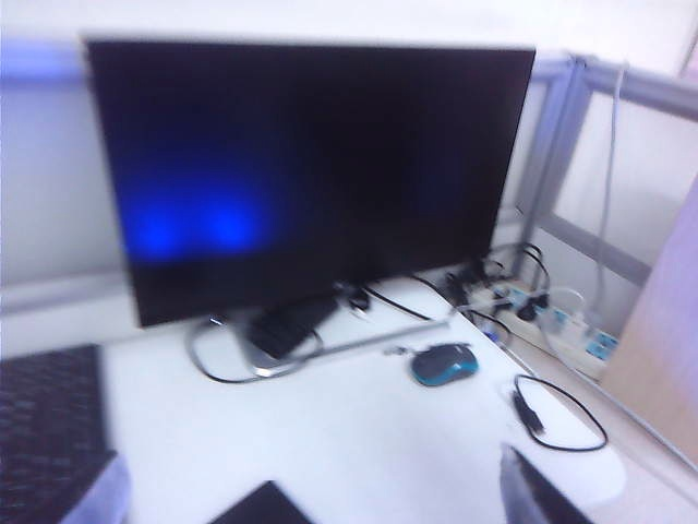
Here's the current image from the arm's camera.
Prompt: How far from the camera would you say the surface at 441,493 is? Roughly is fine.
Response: approx. 546mm

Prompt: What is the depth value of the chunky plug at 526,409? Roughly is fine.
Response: approx. 657mm

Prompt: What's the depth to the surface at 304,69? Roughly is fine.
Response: approx. 534mm

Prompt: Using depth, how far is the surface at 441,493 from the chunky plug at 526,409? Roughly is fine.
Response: approx. 182mm

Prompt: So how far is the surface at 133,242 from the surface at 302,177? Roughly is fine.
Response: approx. 204mm

